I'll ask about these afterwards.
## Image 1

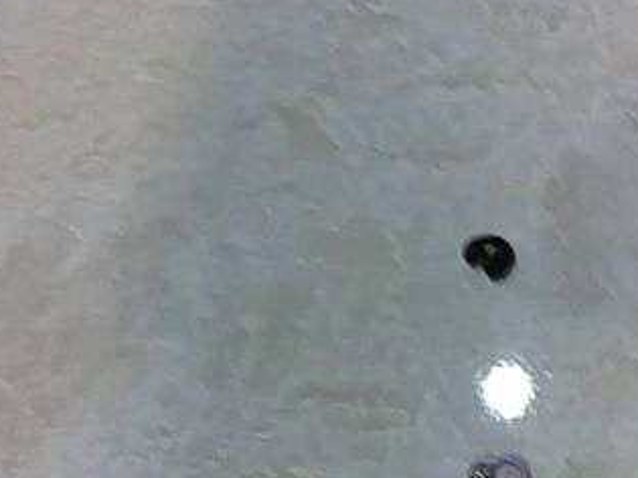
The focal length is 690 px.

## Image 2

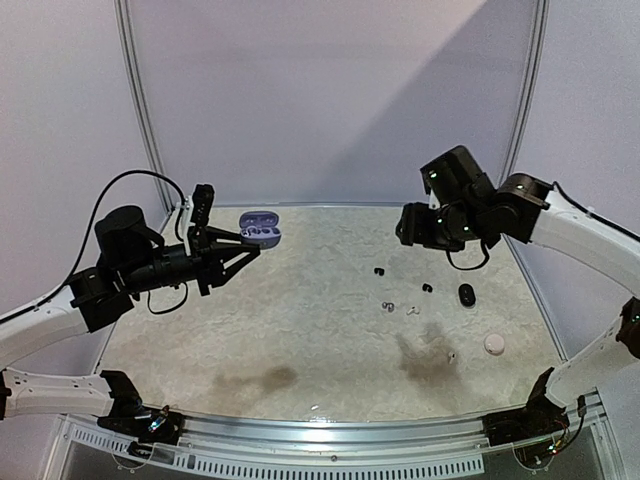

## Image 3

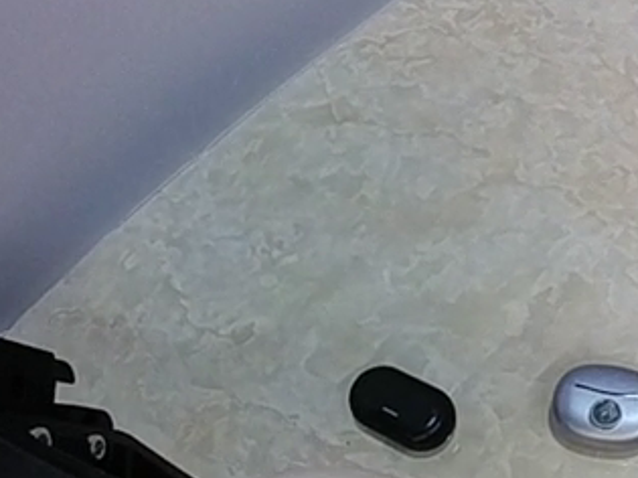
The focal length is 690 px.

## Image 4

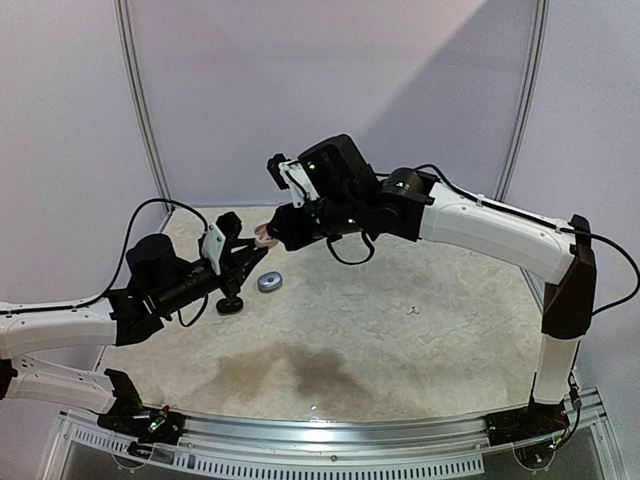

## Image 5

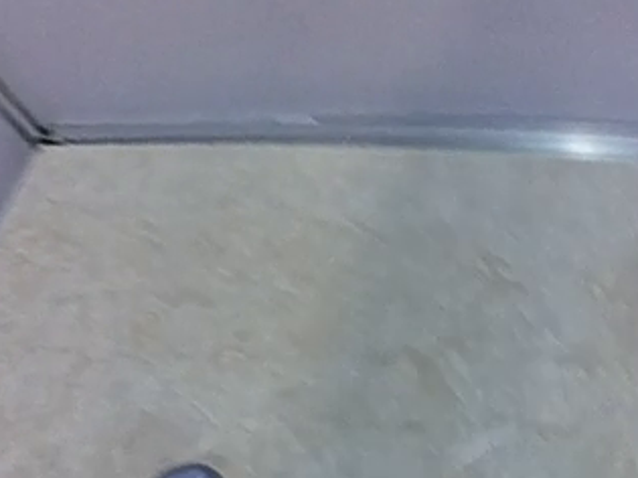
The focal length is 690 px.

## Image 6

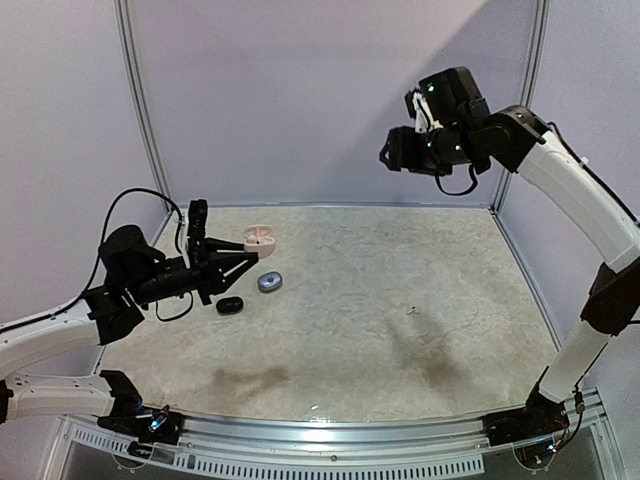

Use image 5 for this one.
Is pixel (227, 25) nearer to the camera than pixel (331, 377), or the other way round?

pixel (331, 377)

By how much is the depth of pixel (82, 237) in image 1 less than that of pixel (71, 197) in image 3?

12 cm

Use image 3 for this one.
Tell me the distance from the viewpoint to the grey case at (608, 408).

about 34 cm

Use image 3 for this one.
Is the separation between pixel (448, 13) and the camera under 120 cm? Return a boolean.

true

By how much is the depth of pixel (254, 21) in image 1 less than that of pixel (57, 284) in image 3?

9 cm

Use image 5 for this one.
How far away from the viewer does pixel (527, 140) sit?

about 58 cm

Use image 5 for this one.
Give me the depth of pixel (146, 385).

about 58 cm

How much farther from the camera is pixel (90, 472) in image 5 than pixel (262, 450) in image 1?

18 cm

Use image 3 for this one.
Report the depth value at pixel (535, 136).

about 49 cm

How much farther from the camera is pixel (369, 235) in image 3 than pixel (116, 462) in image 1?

9 cm

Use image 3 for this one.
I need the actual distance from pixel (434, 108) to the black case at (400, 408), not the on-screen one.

about 26 cm

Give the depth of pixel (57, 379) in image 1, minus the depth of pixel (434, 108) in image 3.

-10 cm

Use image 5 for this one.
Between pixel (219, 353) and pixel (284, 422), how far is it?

about 9 cm

